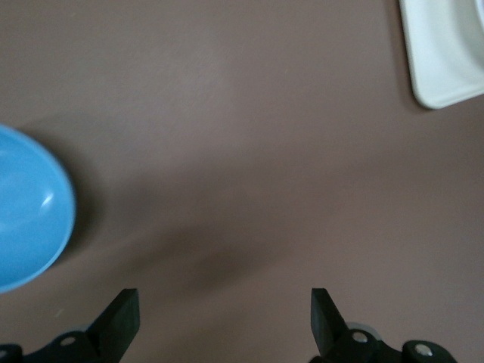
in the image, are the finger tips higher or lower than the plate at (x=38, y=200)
In the image, the finger tips appear lower than the plate at (x=38, y=200).
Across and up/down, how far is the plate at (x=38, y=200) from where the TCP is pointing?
17.6 cm left and 3.9 cm up, roughly.
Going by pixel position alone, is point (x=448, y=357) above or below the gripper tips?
Point (x=448, y=357) appears below the gripper tips in the picture.
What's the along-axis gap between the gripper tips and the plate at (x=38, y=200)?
10.1 cm from the fingertips.
